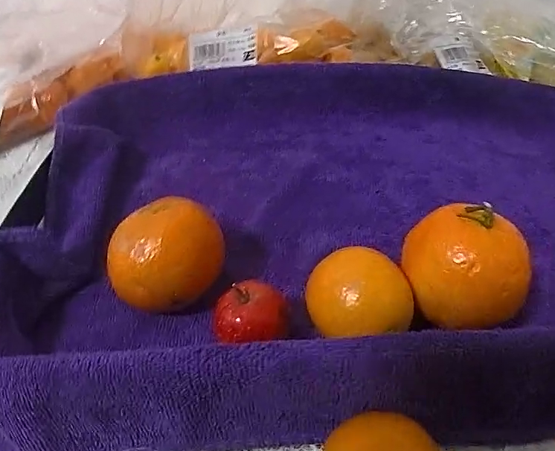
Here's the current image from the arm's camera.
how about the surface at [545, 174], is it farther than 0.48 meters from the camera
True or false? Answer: false
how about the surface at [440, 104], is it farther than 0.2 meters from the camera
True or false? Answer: true
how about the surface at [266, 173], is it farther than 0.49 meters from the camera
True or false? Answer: false
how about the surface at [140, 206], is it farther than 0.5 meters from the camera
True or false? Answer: false
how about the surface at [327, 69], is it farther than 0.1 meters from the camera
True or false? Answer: true
